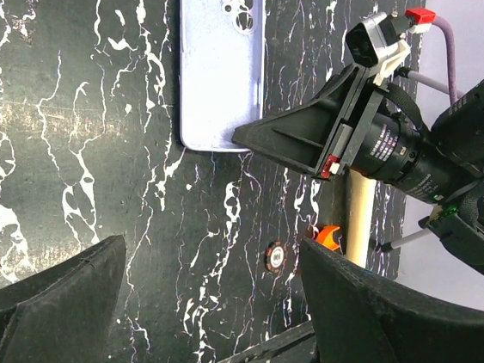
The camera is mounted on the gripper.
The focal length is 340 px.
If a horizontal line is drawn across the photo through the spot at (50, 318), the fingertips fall above it.
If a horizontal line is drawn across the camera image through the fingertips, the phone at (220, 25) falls above it.
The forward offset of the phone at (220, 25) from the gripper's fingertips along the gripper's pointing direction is 26 cm.
